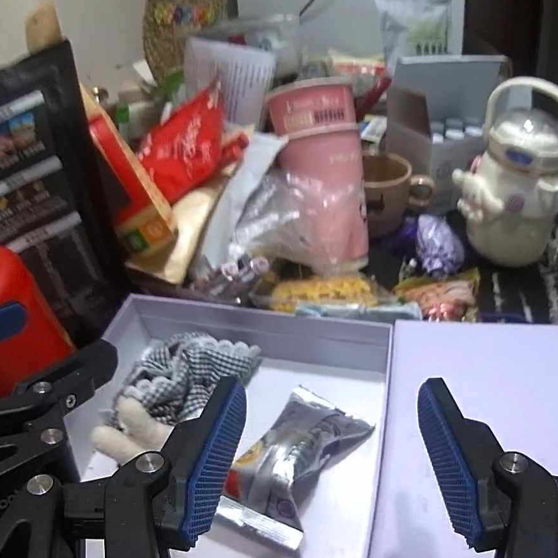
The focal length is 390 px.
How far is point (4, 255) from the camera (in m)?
0.202
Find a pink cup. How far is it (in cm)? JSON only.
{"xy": [327, 157], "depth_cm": 32.8}
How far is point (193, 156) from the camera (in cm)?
36.8
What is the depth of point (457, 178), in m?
0.392
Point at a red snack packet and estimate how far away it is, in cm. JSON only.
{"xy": [181, 151], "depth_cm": 38.1}
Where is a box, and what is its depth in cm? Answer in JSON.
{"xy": [437, 88], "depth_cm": 44.3}
